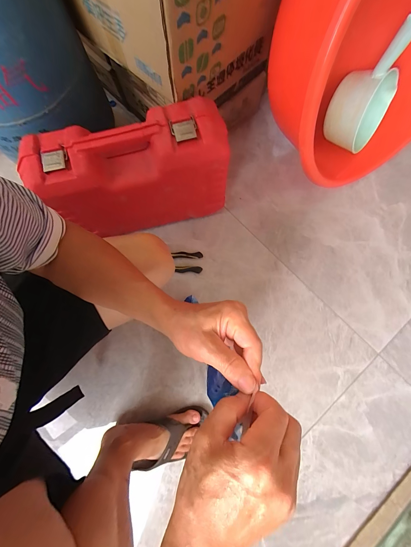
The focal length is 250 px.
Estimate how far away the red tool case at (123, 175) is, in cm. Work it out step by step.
Edge pixels: (21, 182), (228, 135)
Physical span ≈ 49.5 cm
Span in pixels = √((228 - 21)² + (182 - 135)²) = 212 px
Depth = focal length × physical span / span in pixels = 250 × 49.5 / 212 = 58.4 cm
